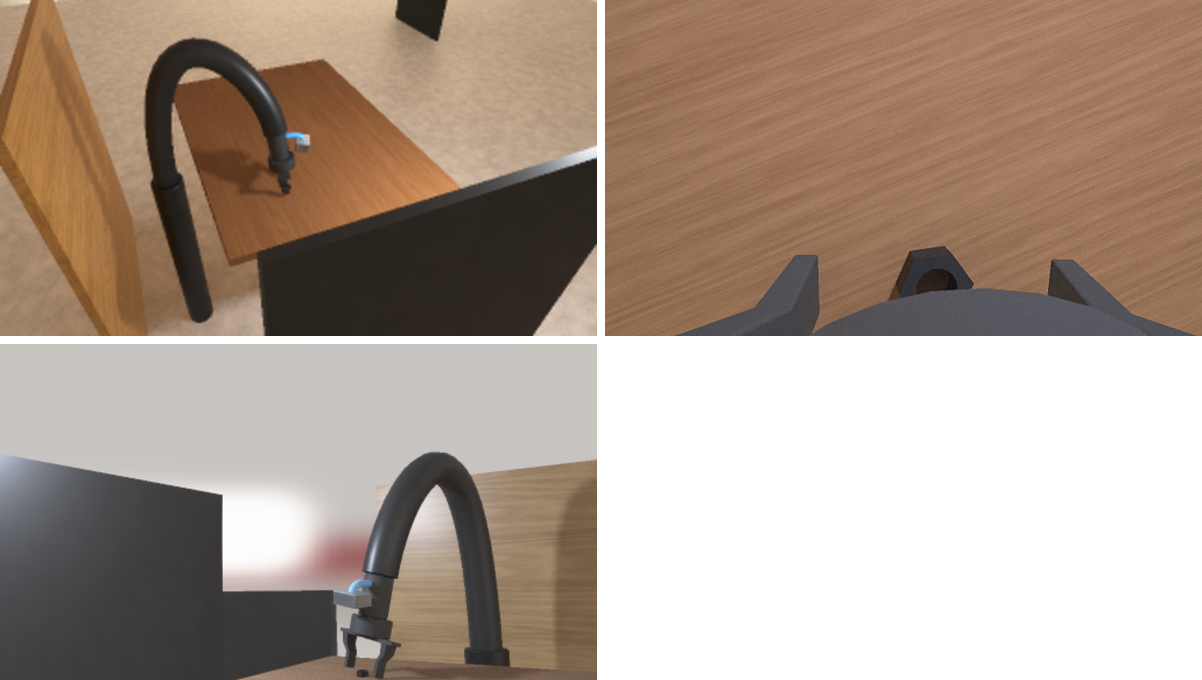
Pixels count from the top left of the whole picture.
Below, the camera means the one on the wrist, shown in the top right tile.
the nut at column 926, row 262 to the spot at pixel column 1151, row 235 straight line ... 8.0 centimetres
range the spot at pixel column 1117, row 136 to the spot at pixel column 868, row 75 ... 8.4 centimetres
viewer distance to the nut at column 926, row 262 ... 11.6 centimetres
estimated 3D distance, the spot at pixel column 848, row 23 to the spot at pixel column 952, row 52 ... 3.3 centimetres
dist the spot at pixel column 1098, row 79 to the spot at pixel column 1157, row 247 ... 6.1 centimetres
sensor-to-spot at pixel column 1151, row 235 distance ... 13.6 centimetres
